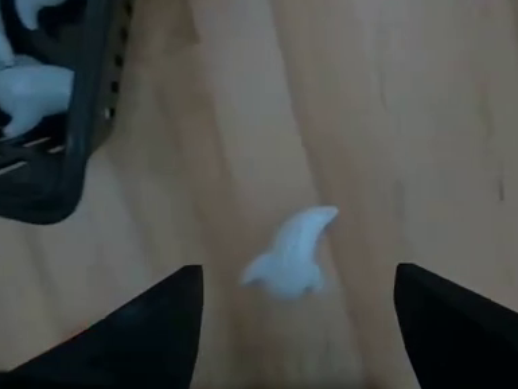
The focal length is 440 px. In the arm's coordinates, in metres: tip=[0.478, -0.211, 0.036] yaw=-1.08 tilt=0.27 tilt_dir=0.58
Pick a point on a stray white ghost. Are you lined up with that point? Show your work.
Stray white ghost: at (292, 255)
Spot straight below the gripper: (294, 257)
Offset right in the image ≈ -0.001 m
Offset up in the image ≈ 0.000 m
Image right, in the arm's axes = (cos(yaw), sin(yaw)) = (cos(-1.08), sin(-1.08)) = (0.471, -0.882)
Image up, in the arm's axes = (-sin(yaw), cos(yaw)) = (0.882, 0.471)
Move = offset right × image right + offset up × image up = -0.001 × (0.471, -0.882) + 0.000 × (0.882, 0.471) = (0.000, 0.001) m
Target = tip + move = (0.478, -0.211) + (0.000, 0.001) = (0.478, -0.210) m
Length of the move = √(0.000² + 0.001²) = 0.001 m
Lined up (within 0.02 m)? 0.001 < 0.02, so yes
